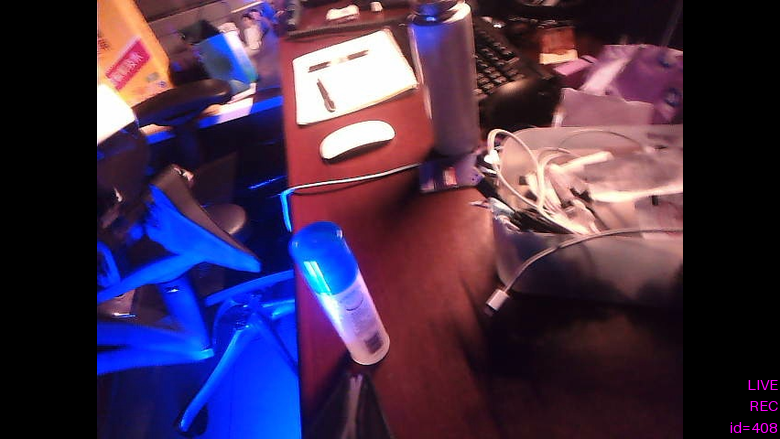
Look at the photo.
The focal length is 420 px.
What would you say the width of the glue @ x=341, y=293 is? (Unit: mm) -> 38
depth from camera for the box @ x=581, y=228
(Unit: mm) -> 346
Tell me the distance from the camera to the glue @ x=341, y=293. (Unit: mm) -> 301
